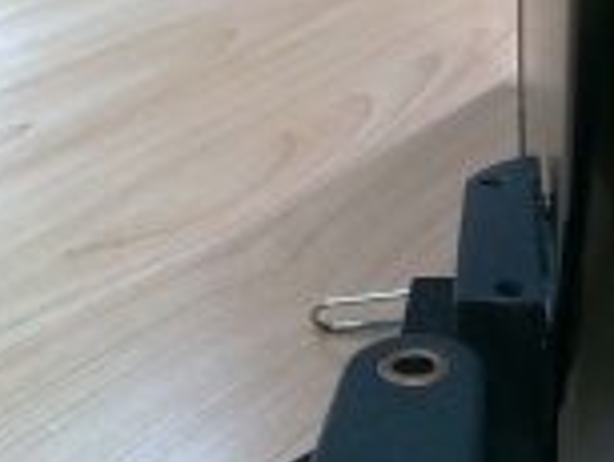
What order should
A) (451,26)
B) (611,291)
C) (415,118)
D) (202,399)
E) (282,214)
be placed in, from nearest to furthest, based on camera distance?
(611,291)
(202,399)
(282,214)
(415,118)
(451,26)

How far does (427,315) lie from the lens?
3.68 inches

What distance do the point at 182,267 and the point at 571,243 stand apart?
0.829ft

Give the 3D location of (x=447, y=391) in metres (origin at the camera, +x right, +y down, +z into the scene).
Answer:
(0.012, 0.013, 0.072)

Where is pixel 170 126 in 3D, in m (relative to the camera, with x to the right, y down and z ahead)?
(-0.050, -0.040, 0.353)

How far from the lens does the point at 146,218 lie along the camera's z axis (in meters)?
0.32

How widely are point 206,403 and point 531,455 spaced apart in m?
0.21

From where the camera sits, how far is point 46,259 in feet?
1.01

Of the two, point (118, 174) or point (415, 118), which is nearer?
point (118, 174)

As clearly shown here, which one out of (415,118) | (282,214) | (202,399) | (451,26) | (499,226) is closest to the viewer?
(499,226)

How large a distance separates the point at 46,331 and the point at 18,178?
6.4 cm

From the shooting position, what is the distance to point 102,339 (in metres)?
0.29

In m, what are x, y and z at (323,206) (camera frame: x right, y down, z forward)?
(0.007, -0.009, 0.336)

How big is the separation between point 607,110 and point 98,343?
250mm

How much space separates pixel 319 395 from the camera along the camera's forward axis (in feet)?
0.94

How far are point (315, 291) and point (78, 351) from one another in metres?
0.08

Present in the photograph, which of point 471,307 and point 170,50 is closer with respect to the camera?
point 471,307

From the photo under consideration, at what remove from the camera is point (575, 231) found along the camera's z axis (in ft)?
0.21

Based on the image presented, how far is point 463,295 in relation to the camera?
0.269 feet

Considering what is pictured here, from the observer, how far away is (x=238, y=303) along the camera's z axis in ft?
1.00

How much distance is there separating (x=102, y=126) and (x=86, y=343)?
95mm

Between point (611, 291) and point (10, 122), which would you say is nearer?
point (611, 291)

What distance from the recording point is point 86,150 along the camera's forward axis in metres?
0.34
